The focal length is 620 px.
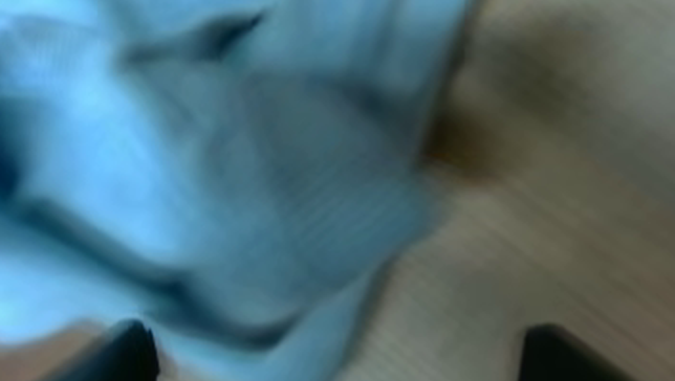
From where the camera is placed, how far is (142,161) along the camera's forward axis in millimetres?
88

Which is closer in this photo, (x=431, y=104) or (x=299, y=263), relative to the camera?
(x=299, y=263)

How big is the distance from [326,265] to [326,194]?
0.47 inches

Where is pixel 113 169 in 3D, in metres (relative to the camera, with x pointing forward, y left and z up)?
(0.090, 0.033, 0.003)

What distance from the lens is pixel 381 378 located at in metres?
0.163

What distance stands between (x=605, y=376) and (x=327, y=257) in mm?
44

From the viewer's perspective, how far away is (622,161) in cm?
13.7

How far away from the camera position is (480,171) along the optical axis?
14.7cm

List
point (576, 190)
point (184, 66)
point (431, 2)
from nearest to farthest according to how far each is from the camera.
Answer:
point (184, 66) < point (431, 2) < point (576, 190)

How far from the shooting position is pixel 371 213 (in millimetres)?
104

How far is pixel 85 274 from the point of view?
0.325ft

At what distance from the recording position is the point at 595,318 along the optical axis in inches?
5.69

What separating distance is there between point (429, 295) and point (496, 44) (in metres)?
0.063

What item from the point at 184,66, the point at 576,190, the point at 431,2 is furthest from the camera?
the point at 576,190

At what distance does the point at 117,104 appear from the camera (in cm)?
8.6

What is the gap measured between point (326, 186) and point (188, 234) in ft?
0.074

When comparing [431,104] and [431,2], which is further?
[431,104]

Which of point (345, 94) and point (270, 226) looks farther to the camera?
point (345, 94)

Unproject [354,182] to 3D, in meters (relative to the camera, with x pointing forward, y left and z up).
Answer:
(0.102, -0.003, 0.001)

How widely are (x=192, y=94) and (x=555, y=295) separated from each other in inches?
3.91

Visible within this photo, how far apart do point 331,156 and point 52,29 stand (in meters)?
0.045

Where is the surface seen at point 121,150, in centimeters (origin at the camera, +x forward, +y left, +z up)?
(8.9, 3.1, 0.6)

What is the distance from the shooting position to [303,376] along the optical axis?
0.514ft
